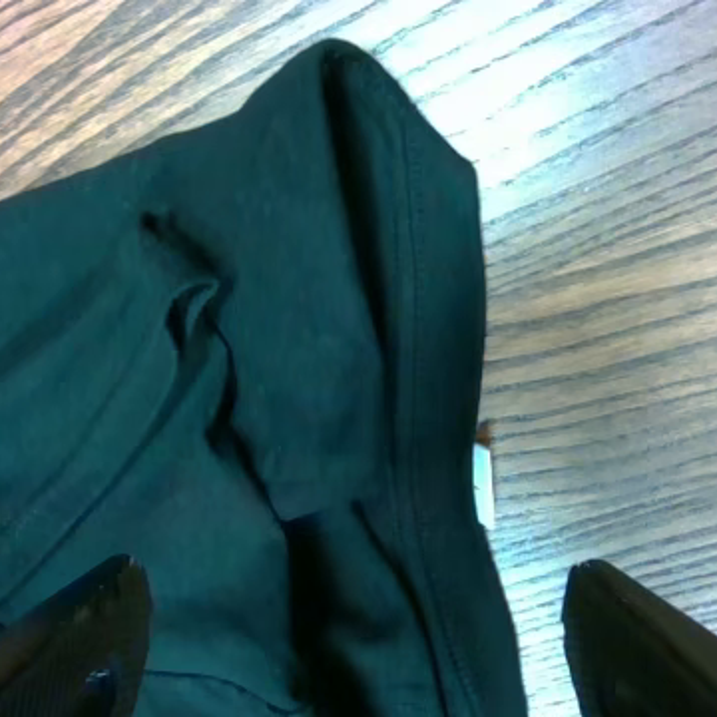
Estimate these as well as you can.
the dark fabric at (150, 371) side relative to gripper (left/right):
left
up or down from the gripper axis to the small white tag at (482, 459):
down
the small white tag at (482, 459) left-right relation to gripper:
right
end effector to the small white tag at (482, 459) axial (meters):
0.091
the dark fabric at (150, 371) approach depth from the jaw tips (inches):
4.0
